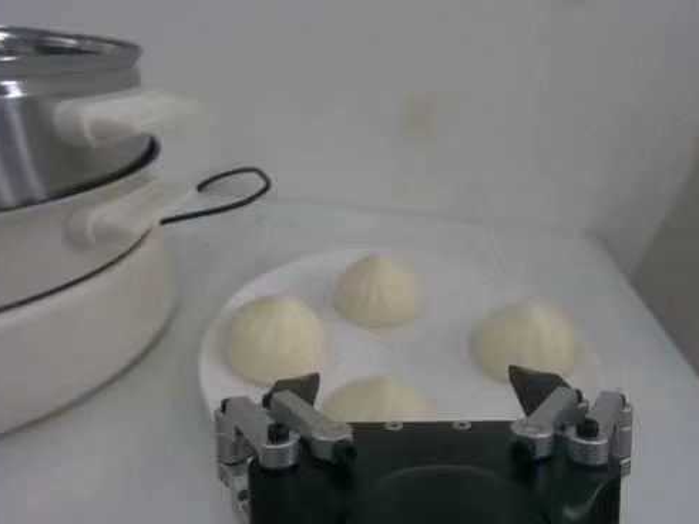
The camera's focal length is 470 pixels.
Operator: Camera-to-pixel column 321, row 148 range? Answer in centimetres.
Robot: 65.6 centimetres
Operator: What depth would a depth sensor at the camera report for the white plate @ column 434, row 335? Answer in centimetres.
Robot: 42.7 centimetres
Operator: What's the camera depth reading for pixel column 507, row 403? Answer in centimetres.
Robot: 34.6 centimetres
Operator: Please compare pixel column 316, row 170 and pixel column 432, row 355 and say which is nearer to the camera.
Robot: pixel column 432, row 355
Operator: What's the camera depth reading for pixel column 22, row 433? Answer in centimetres.
Robot: 33.5 centimetres
